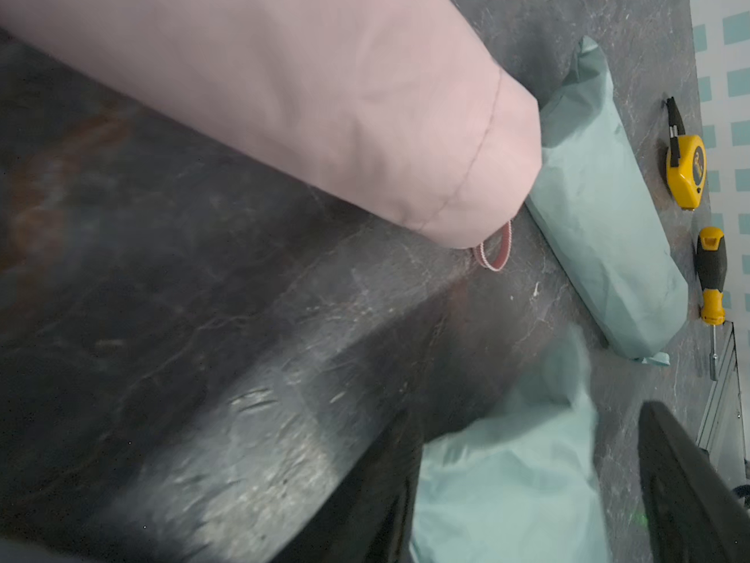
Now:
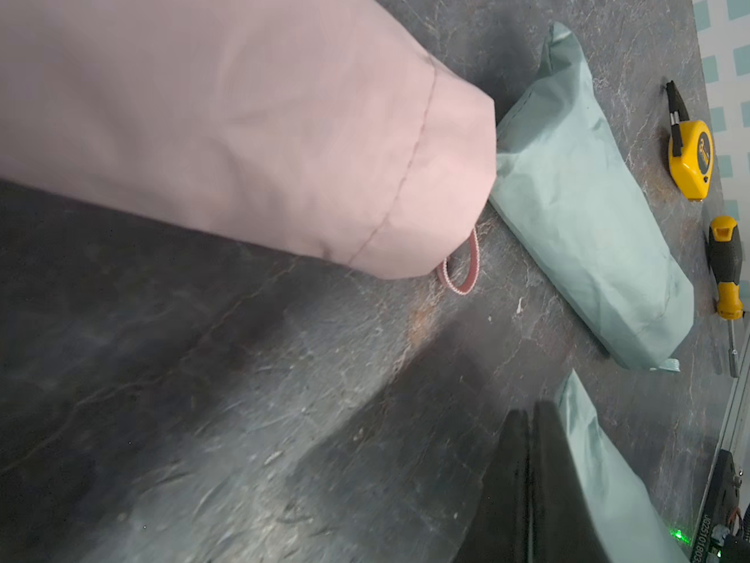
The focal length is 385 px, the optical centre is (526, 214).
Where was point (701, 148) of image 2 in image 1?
[696, 161]
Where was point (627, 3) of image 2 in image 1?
[637, 22]
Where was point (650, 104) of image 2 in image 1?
[652, 116]
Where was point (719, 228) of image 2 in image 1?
[707, 237]
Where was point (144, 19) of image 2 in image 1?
[315, 11]
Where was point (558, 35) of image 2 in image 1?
[586, 47]
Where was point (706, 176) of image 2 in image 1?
[699, 187]
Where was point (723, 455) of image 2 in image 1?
[702, 452]
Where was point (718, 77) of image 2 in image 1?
[712, 96]
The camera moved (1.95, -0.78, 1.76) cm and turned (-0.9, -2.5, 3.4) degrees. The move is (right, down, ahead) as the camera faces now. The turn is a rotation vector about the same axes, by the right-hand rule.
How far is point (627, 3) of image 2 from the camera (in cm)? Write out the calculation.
Match in image 1: (637, 22)
Lens distortion: small, but non-square pixels can throw off triangulation
Depth by eye ≈ 29.6 cm
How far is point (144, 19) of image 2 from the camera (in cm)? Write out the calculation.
Match in image 1: (315, 11)
Lens distortion: small, but non-square pixels can throw off triangulation
Depth by eye ≈ 6.1 cm
